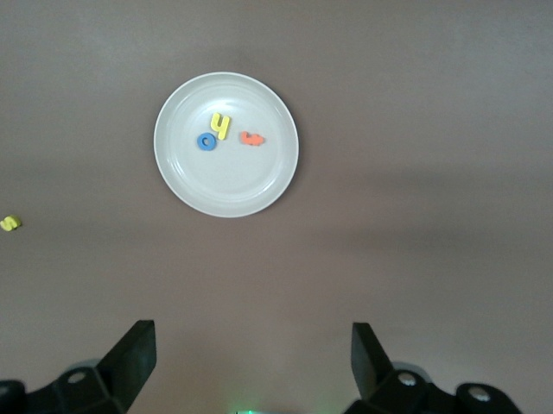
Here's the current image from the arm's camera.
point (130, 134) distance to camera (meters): 0.480
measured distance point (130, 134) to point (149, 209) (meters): 0.113
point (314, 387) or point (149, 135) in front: point (149, 135)
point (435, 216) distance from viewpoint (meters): 0.506
